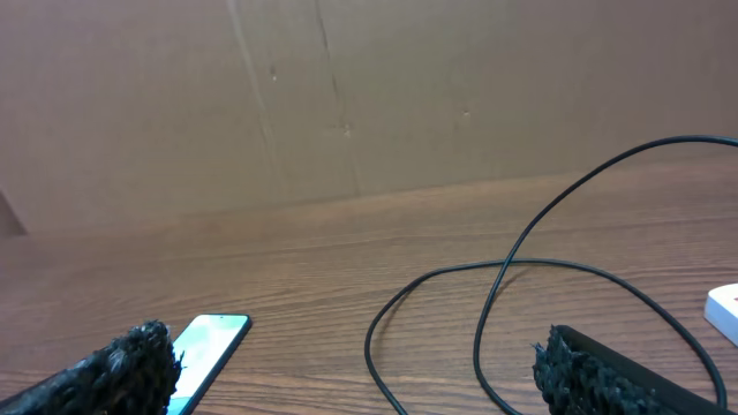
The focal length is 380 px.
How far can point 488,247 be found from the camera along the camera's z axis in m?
0.449

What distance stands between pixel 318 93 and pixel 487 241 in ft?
1.142

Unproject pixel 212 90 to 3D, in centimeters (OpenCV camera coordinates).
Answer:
(-26.1, -19.7, 63.6)

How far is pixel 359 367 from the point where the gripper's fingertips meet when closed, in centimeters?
25.9

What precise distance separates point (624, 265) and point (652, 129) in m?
0.273

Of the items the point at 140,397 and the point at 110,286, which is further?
the point at 110,286

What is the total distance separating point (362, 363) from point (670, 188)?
0.449 m

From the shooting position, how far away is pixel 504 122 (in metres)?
0.562

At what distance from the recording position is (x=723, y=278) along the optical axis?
328 mm

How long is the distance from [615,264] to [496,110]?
0.279 metres

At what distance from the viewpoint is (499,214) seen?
50.8 cm

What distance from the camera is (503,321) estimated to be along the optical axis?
0.341 meters

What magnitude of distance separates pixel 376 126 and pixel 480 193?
7.67 inches

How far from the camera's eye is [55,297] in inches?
22.82

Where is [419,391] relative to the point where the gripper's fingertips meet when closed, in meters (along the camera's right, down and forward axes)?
(0.043, 0.112, 0.200)

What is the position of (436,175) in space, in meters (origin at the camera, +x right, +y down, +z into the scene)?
(0.117, -0.050, 0.620)

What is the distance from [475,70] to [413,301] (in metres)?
0.348

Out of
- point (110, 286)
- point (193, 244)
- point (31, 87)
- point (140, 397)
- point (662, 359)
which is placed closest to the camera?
point (140, 397)

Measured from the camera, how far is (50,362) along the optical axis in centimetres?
43.2

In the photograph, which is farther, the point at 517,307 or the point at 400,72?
the point at 400,72

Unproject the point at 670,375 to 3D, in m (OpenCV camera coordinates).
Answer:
(0.216, 0.120, 0.262)

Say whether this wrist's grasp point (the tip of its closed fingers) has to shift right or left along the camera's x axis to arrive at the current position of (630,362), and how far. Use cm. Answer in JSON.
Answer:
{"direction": "right", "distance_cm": 5.1}

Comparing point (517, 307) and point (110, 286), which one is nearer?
point (517, 307)

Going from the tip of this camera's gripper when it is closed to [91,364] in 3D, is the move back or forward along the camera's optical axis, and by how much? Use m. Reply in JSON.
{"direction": "back", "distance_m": 0.027}

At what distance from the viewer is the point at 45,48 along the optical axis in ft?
2.185

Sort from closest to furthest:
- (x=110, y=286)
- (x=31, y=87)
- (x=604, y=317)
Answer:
(x=604, y=317)
(x=110, y=286)
(x=31, y=87)

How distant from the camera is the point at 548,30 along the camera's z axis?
50.0 centimetres
